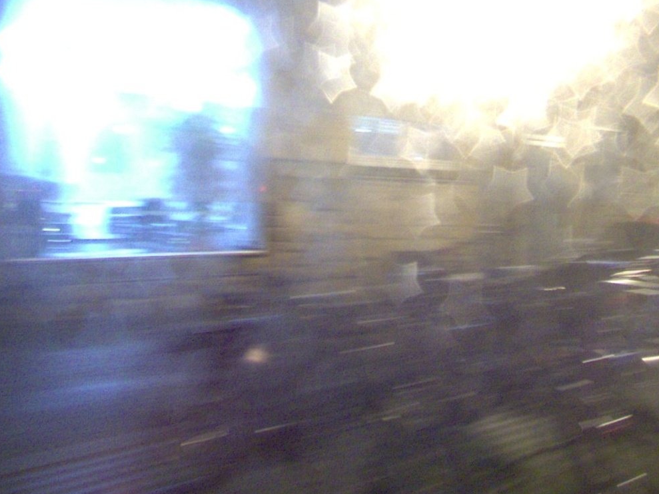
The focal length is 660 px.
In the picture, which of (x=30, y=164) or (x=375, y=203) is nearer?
(x=30, y=164)

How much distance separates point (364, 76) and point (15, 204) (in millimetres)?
4668

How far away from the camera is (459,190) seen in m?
9.41

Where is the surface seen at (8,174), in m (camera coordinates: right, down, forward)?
(-3.01, -0.66, 6.12)

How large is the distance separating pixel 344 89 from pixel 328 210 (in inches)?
59.5

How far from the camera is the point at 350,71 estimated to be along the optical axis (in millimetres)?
8470

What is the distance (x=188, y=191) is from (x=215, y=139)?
67cm

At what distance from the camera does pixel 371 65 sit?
8.84 m

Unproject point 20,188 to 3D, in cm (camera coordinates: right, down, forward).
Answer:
(-295, -54, 625)

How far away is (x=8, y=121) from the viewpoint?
6.11 metres

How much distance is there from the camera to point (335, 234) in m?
8.44

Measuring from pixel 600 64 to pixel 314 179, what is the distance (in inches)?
240

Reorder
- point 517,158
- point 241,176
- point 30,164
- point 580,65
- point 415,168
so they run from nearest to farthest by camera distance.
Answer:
point 30,164 < point 241,176 < point 415,168 < point 517,158 < point 580,65

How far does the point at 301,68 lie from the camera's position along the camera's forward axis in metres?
8.06

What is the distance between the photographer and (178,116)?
7.17m

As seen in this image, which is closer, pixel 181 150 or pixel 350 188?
pixel 181 150

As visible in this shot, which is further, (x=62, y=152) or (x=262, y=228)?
(x=262, y=228)

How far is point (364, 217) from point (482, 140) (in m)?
2.35

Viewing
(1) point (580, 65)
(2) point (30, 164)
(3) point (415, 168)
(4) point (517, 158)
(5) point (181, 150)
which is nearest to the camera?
(2) point (30, 164)

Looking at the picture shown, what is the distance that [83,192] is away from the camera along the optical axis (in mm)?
6624

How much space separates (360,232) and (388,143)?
4.58 feet

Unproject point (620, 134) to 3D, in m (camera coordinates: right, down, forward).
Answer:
(5.30, -1.99, 12.06)

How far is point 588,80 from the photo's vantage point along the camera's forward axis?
35.5ft
